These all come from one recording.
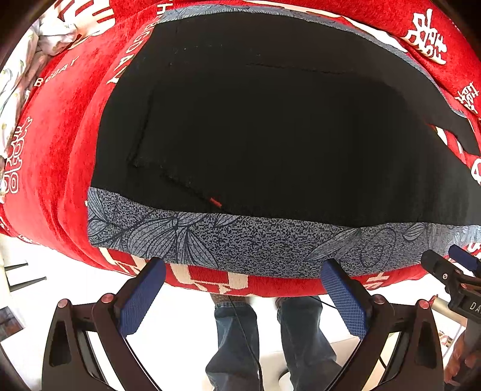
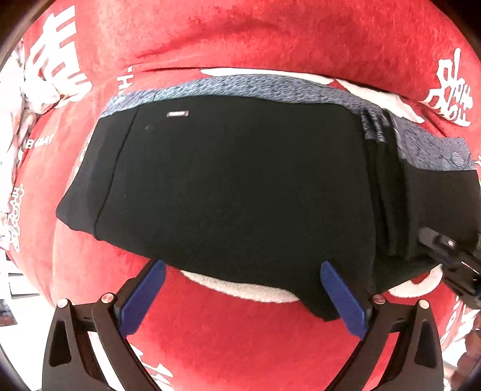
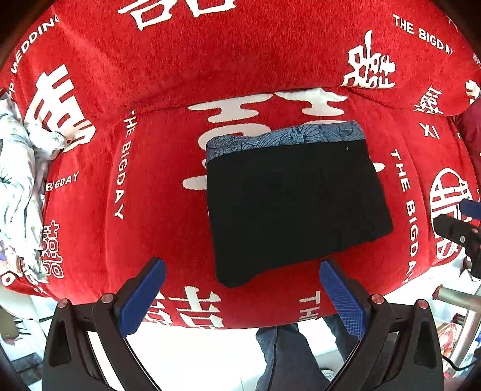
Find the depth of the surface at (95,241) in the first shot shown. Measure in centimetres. Roughly 16.2 cm.
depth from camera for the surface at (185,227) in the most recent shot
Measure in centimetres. Roughly 31.6 cm from the viewpoint.
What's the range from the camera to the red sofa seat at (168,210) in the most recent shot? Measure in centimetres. It's about 32.6 cm away.
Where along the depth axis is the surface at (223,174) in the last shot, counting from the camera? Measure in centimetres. 25.7 cm from the camera.
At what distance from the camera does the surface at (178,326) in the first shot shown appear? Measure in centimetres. Estimated at 56.2 cm.
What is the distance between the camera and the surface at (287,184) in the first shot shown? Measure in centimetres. It's roughly 14.7 cm from the lens.
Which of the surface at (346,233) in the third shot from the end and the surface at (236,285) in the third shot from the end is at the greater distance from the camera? That would be the surface at (236,285) in the third shot from the end.
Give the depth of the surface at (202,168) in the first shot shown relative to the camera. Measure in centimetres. The surface at (202,168) in the first shot shown sits about 15.1 cm away.
